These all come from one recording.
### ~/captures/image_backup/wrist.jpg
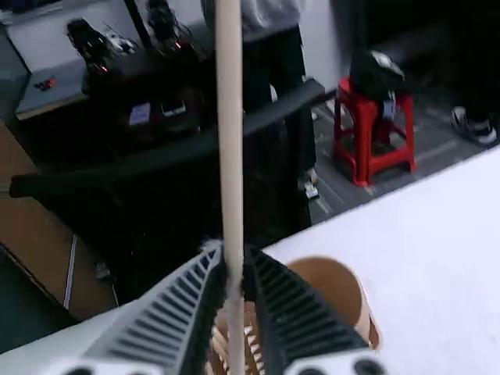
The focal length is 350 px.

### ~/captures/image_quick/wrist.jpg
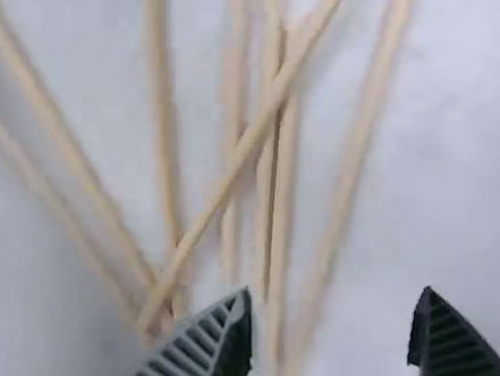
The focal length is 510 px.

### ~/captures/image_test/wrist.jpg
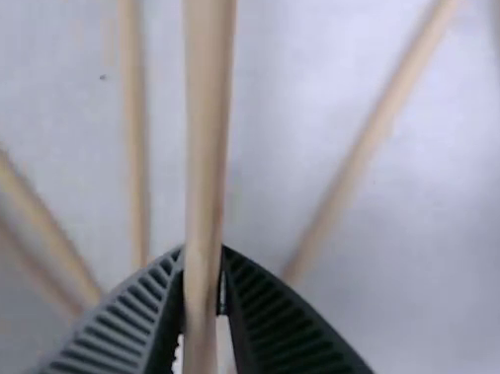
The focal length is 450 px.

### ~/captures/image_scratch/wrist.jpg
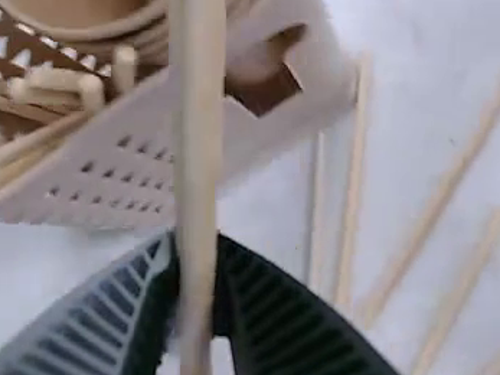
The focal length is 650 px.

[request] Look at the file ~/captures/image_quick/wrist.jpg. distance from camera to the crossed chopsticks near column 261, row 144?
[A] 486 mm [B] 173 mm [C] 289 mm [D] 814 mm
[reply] B
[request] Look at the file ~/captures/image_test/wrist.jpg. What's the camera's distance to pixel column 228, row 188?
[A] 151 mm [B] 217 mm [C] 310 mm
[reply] A
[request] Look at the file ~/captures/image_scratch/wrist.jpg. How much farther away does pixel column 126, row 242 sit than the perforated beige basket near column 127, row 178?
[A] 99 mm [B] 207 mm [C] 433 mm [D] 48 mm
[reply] A
